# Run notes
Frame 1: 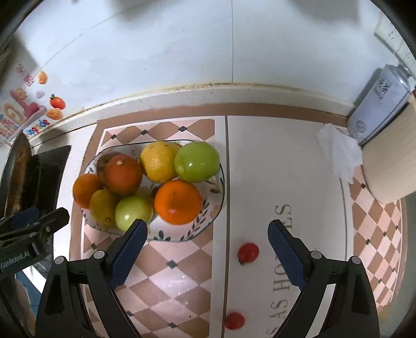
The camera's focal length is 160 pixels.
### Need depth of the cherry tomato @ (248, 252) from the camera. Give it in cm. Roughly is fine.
19 centimetres

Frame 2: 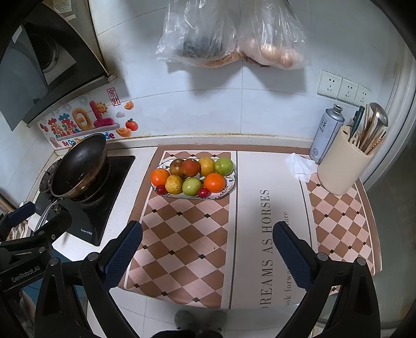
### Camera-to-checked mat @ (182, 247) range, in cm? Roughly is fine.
40 centimetres

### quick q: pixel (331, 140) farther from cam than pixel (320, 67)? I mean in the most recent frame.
yes

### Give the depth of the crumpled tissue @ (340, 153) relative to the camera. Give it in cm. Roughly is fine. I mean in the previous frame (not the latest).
23 centimetres

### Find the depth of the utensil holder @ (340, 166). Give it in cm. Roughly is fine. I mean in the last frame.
37 centimetres

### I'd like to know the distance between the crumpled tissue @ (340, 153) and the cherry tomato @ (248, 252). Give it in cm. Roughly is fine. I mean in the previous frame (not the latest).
26 centimetres

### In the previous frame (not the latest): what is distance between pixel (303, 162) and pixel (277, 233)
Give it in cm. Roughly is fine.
21 centimetres

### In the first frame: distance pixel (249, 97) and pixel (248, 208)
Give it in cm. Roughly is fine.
21 centimetres

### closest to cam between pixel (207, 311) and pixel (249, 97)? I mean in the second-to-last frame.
pixel (207, 311)

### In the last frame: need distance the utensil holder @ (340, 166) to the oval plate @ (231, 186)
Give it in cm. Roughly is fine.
36 centimetres

